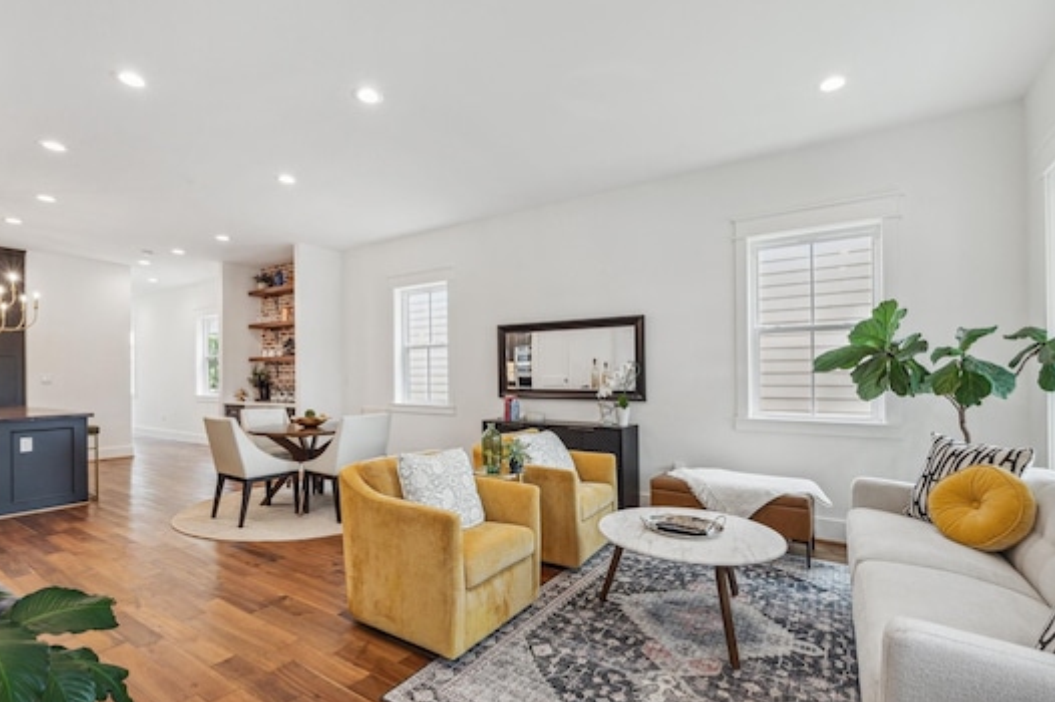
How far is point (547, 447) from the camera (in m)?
3.58
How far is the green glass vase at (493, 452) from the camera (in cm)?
326.4
